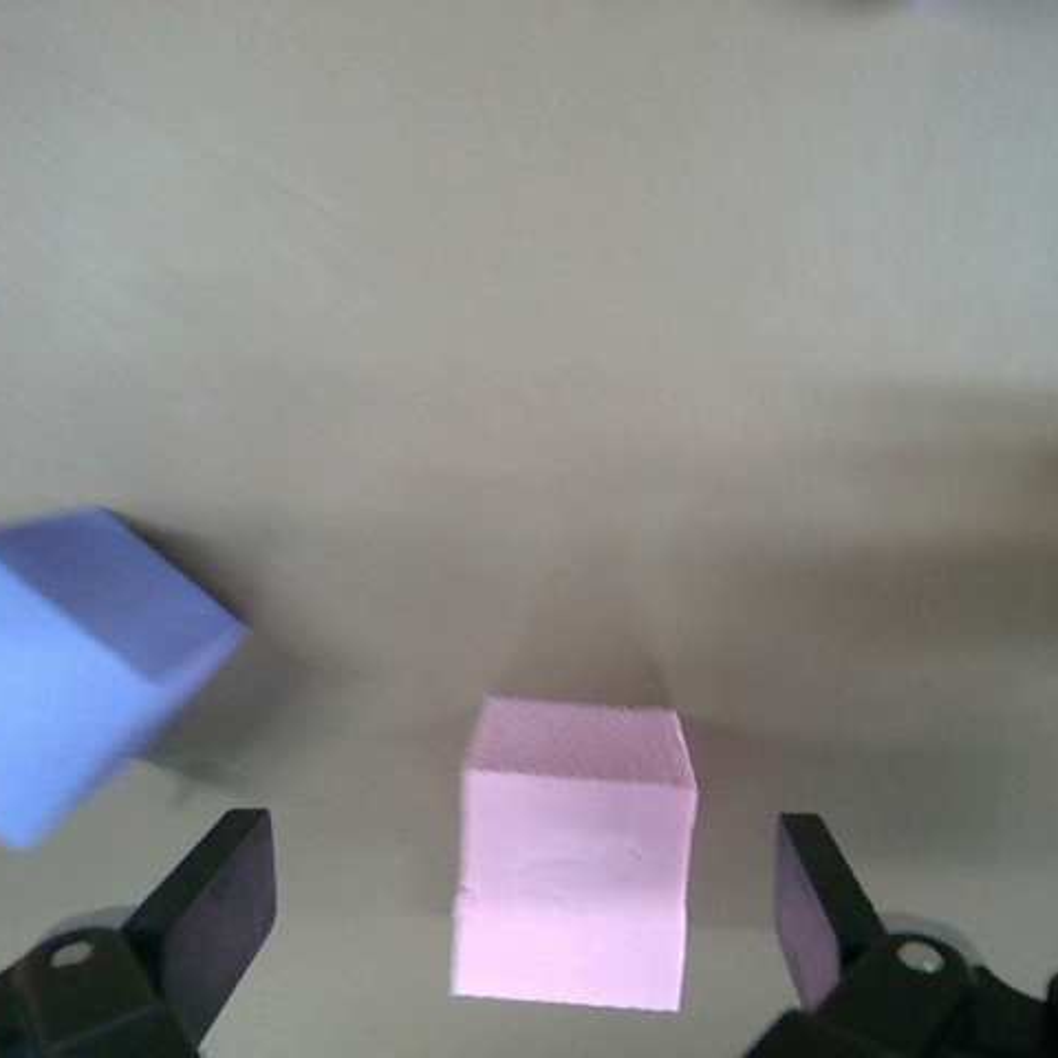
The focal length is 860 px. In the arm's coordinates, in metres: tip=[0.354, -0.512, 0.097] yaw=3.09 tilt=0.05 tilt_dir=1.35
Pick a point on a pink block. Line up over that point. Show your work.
Pink block: pixel (578, 792)
Going straight down, the gripper lands at: (542, 735)
Error right in the picture ≈ 0.009 m
Error up in the picture ≈ -0.009 m
Picture right, in the arm's axes = (cos(yaw), sin(yaw)) = (cos(3.09), sin(3.09)) = (-0.999, 0.052)
Picture up, in the arm's axes = (-sin(yaw), cos(yaw)) = (-0.052, -0.999)
Move = error right · picture right + error up · picture up = 0.009 · (-0.999, 0.052) + (-0.009) · (-0.052, -0.999) = (-0.009, 0.009) m
New position = tip + move = (0.354, -0.512) + (-0.009, 0.009) = (0.345, -0.503) m
Length of the move = √((-0.009)² + 0.009²) = 0.013 m
Lined up already (within 0.02 m)? 0.013 < 0.02, so yes
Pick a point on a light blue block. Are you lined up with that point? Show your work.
Light blue block: pixel (38, 655)
Going straight down, the gripper lands at: (542, 735)
Error right in the picture ≈ -0.124 m
Error up in the picture ≈ 0.029 m
Picture right, in the arm's axes = (cos(yaw), sin(yaw)) = (cos(3.09), sin(3.09)) = (-0.999, 0.052)
Picture up, in the arm's axes = (-sin(yaw), cos(yaw)) = (-0.052, -0.999)
Move = error right · picture right + error up · picture up = -0.124 · (-0.999, 0.052) + 0.029 · (-0.052, -0.999) = (0.122, -0.035) m
New position = tip + move = (0.354, -0.512) + (0.122, -0.035) = (0.476, -0.547) m
Length of the move = √(0.122² + (-0.035)²) = 0.127 m
Lined up (within 0.02 m)? 0.127 ≥ 0.02, so no
